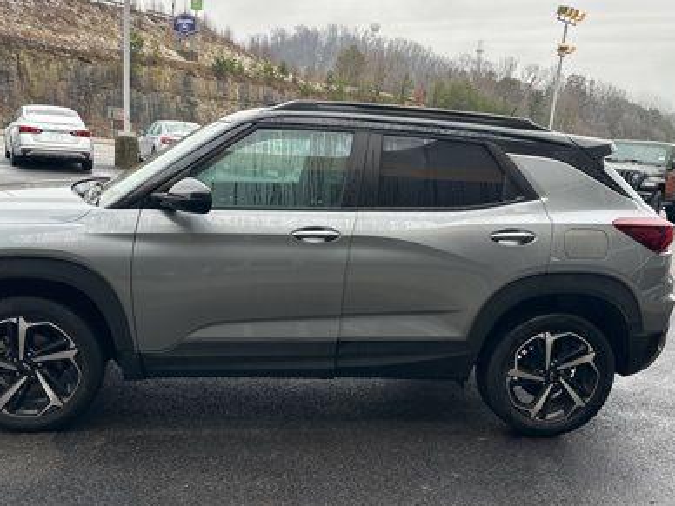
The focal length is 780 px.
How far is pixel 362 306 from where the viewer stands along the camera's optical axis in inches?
168

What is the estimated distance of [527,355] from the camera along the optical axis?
4602mm

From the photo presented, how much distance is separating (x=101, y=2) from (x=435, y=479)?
8149cm

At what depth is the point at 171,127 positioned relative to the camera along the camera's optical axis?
22.7m

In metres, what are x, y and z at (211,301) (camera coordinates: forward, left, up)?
(4.12, 0.68, -0.26)

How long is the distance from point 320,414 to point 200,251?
140 cm

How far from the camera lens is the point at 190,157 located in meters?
4.17

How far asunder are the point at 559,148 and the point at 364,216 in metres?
1.28

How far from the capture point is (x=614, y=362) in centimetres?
472

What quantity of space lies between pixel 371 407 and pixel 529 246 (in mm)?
1468

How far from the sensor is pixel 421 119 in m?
4.61

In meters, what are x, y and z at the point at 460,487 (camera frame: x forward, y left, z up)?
(3.98, -0.63, -1.22)

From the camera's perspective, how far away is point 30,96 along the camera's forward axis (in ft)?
181

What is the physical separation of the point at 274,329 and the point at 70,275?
1114 millimetres

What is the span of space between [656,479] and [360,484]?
1.68 metres

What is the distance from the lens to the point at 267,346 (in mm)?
4227

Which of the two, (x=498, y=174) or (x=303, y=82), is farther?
(x=303, y=82)

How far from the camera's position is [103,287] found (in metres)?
4.02

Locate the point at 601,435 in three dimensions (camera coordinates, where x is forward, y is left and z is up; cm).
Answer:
(488, -165, -115)

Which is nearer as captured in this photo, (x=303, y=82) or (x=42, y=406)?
(x=42, y=406)

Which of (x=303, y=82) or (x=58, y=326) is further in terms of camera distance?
(x=303, y=82)
